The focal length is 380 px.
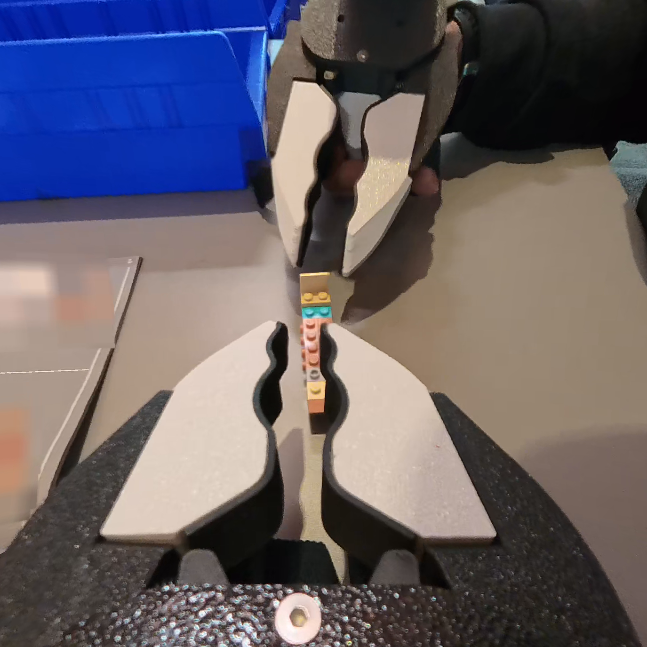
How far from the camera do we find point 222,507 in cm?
6.3

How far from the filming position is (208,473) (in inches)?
2.72

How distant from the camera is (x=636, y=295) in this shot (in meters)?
0.239

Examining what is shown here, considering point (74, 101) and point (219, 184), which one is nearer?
point (74, 101)

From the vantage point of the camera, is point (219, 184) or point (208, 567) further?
point (219, 184)

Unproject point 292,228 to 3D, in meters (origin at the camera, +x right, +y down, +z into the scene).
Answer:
(-0.017, -0.047, 0.200)

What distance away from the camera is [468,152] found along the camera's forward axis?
348 mm

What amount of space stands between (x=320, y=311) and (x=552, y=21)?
277mm

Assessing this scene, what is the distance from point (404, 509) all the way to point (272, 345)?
0.204 ft

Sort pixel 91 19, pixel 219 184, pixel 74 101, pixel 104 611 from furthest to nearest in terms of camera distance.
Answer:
1. pixel 91 19
2. pixel 219 184
3. pixel 74 101
4. pixel 104 611

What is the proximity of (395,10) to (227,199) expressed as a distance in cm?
15.9

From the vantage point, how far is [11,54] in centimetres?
22.3

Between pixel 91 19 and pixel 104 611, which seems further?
pixel 91 19

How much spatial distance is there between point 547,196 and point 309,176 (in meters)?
0.203

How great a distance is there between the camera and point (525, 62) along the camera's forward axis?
302 millimetres

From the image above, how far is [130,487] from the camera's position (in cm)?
6.5

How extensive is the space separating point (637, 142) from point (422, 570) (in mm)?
439

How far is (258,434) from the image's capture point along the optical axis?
79mm

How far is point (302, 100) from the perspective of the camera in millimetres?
209

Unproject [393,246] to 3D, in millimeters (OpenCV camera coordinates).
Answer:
(46, -50, 268)

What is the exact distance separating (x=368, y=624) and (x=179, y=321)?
205 millimetres

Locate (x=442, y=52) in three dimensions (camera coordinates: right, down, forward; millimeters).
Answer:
(57, -130, 202)

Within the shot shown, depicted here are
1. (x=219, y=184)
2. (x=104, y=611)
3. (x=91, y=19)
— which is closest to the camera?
(x=104, y=611)
